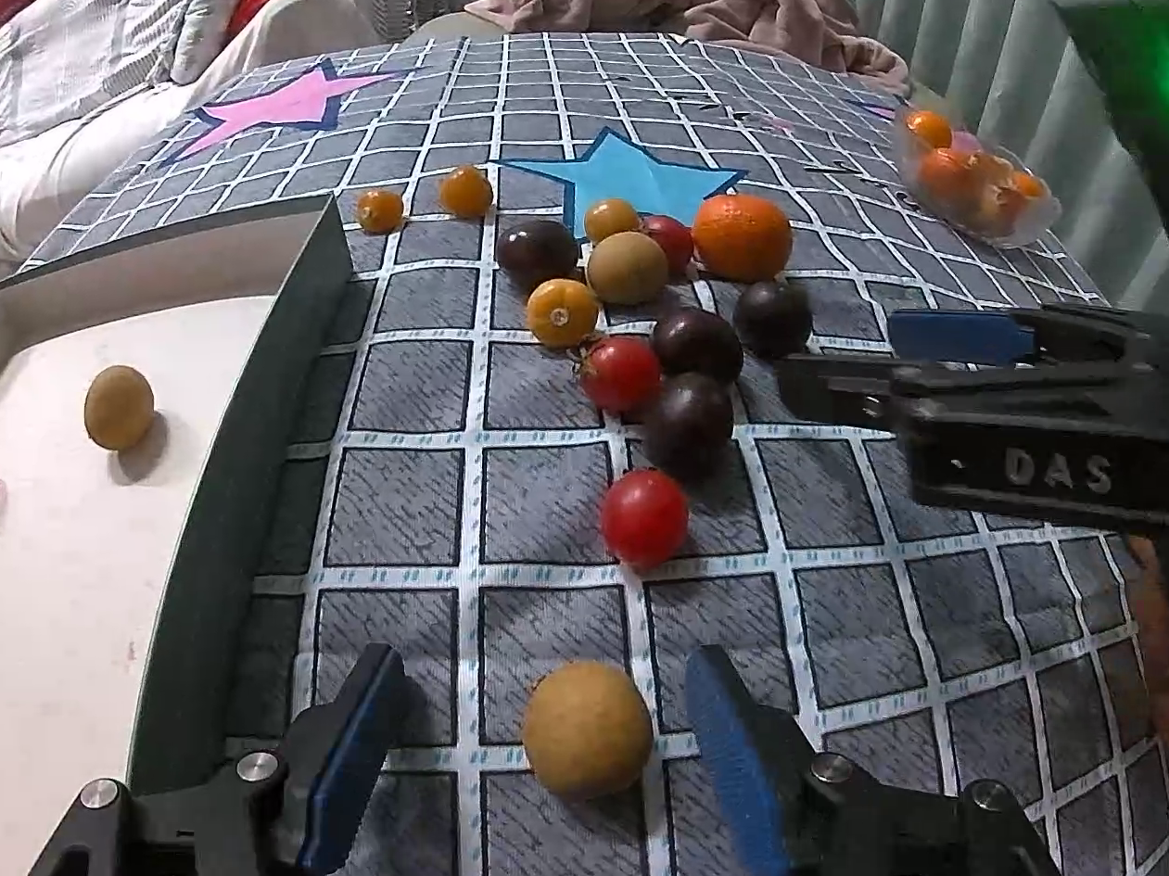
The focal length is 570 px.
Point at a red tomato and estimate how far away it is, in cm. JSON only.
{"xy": [646, 514], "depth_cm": 12.8}
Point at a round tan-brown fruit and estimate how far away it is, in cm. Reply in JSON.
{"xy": [590, 737], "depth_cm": 9.8}
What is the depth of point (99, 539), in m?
0.136
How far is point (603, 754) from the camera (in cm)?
9.8
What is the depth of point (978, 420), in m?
0.083
